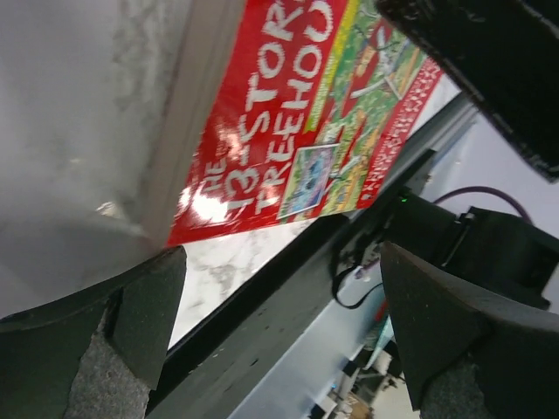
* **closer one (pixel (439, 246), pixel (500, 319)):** pixel (500, 319)
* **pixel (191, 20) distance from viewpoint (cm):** 10
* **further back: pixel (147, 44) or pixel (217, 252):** pixel (217, 252)
